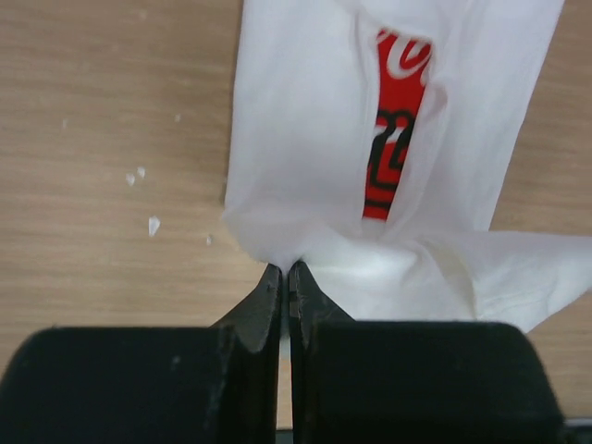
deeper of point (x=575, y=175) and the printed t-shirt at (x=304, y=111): point (x=575, y=175)
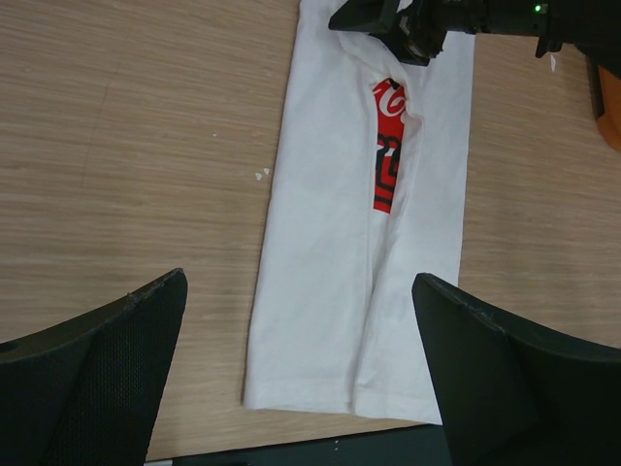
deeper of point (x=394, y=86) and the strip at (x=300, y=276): point (x=394, y=86)
